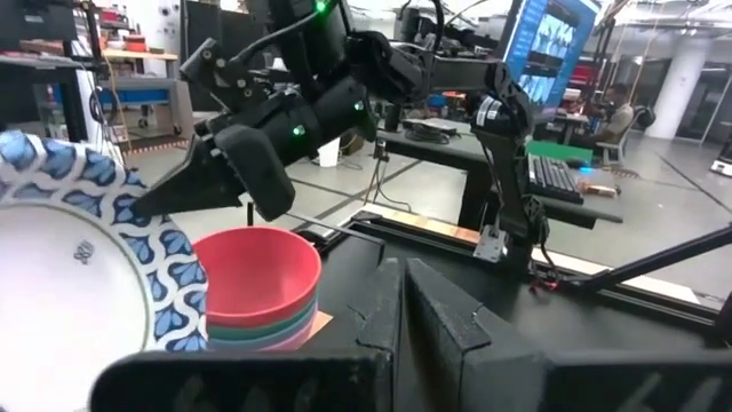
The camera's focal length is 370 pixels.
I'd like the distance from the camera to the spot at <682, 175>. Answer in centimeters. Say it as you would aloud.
Four hundred ninety centimetres
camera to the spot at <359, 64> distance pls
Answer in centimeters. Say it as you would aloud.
Thirty-one centimetres
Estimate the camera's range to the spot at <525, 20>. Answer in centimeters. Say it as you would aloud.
Ninety-two centimetres
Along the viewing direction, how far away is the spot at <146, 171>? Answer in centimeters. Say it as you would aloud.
Three hundred forty-nine centimetres
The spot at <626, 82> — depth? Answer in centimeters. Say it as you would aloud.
Four hundred eighty-seven centimetres
